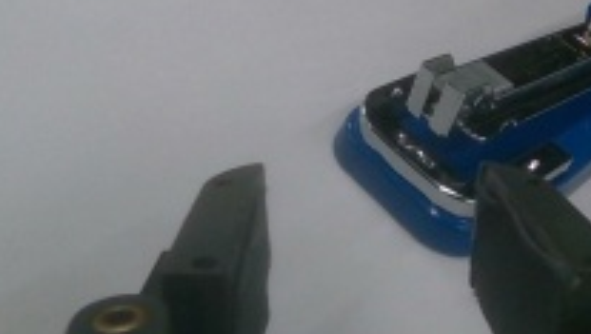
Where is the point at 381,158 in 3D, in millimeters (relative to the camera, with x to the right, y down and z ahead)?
(24, -2, 176)

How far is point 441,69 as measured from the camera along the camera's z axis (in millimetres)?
161

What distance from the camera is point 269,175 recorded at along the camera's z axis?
178 millimetres

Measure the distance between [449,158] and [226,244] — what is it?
0.10 m

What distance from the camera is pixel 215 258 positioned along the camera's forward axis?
2.98 inches

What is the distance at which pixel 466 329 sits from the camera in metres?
0.15

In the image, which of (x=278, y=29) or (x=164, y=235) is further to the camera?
(x=278, y=29)

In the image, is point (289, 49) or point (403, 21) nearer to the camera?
point (289, 49)

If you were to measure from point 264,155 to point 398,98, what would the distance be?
44 mm

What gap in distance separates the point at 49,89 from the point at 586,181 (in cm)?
17.0

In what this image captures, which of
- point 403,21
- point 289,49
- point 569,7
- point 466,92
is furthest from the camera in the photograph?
point 569,7

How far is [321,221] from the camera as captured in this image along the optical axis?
16.9 centimetres

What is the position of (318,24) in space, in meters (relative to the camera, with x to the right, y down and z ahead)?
(0.009, -0.055, 0.238)

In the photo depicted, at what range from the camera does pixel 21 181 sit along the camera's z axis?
16.3 cm

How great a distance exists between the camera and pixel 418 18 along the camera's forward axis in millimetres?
252

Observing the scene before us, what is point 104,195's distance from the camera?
0.16 metres

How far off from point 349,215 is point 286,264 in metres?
0.03

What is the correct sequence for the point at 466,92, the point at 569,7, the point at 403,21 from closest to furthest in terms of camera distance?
the point at 466,92 < the point at 403,21 < the point at 569,7

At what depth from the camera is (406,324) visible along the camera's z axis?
0.15m

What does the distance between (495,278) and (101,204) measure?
10.7 centimetres

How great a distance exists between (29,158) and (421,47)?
145 millimetres

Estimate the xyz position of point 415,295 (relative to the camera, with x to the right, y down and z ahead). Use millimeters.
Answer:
(30, 33, 156)

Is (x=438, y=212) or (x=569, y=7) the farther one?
(x=569, y=7)
